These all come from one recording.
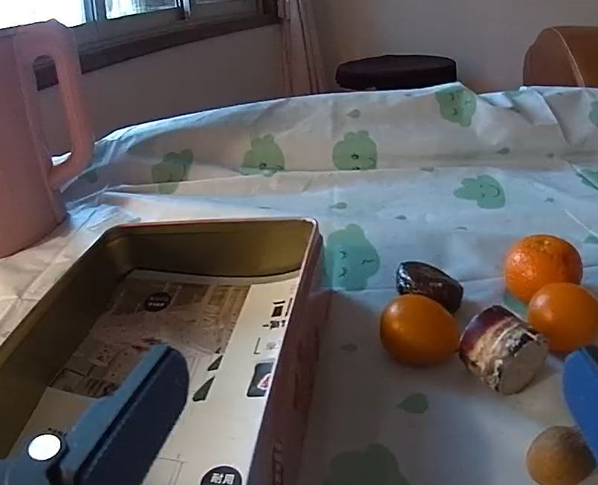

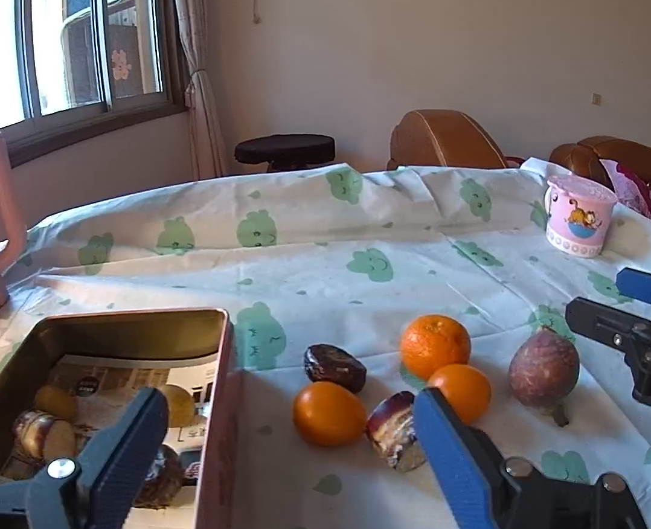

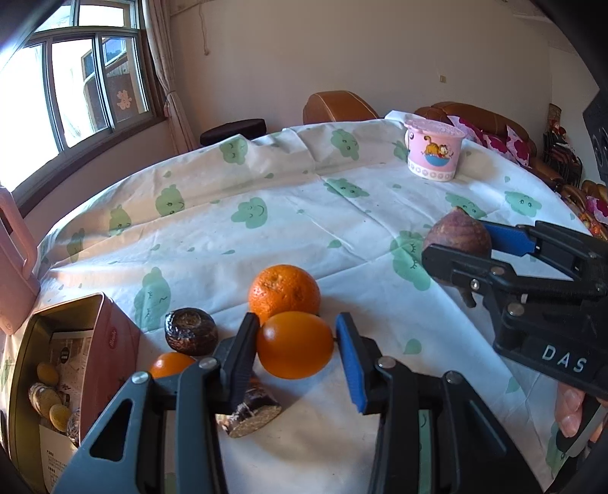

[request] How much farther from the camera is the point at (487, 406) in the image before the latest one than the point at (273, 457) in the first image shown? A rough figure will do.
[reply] 43 mm
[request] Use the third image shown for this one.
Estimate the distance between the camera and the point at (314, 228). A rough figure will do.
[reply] 229 mm
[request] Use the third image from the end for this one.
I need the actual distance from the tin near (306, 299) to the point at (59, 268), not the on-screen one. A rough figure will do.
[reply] 247 mm
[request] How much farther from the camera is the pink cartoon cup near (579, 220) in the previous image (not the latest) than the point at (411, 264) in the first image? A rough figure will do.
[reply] 125 mm
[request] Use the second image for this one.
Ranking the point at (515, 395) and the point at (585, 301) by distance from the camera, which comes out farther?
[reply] The point at (515, 395)
